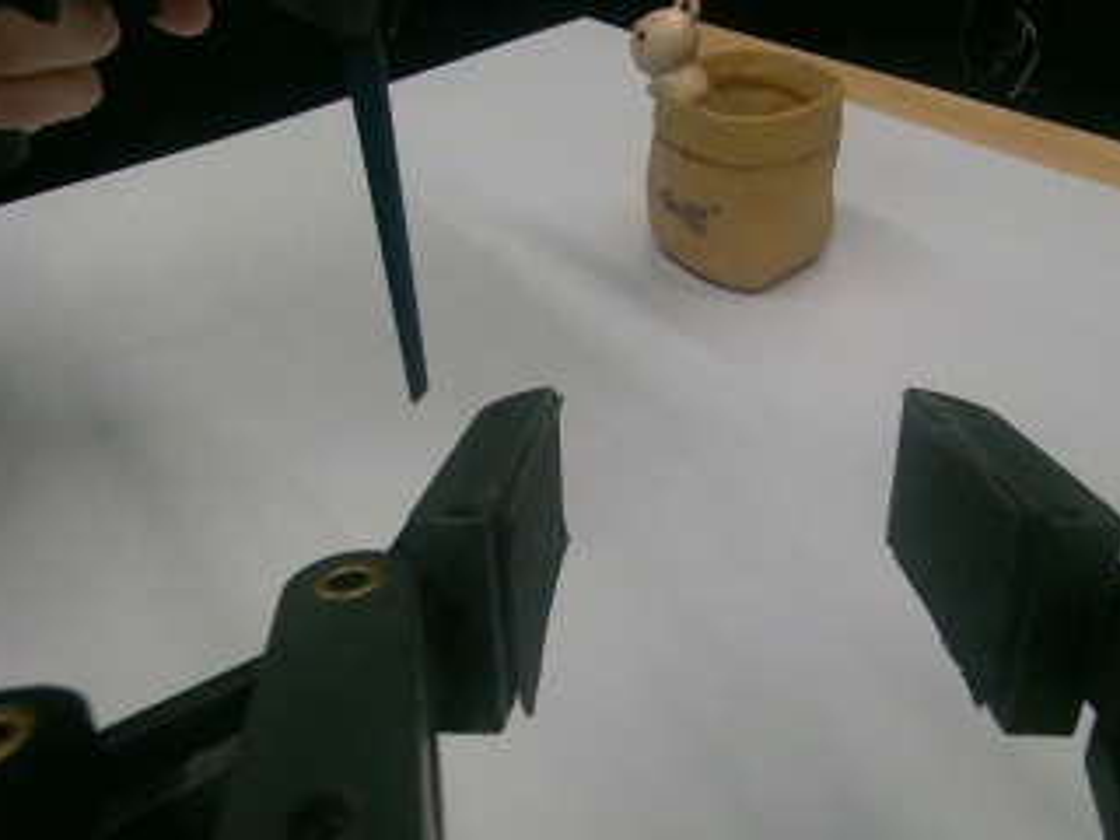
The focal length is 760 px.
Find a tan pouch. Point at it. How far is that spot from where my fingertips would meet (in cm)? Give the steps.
Where the fingertips would meet: pixel (723, 478), depth ~ 11.2 cm
Tan pouch: pixel (743, 148), depth ~ 28.2 cm
Ahead = object depth - fingertip depth = 28.2 - 11.2 = 17.0 cm
Right of the fingertips ~ 2.1 cm
Down from the fingertips ~ -11.0 cm
Distance = sqrt(ahead**2 + right**2 + down**2) = sqrt(17.0**2 + 2.1**2 + (-11.0)**2) = 20.4 cm
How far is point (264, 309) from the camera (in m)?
0.340
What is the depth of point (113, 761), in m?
0.062
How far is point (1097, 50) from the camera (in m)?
1.428
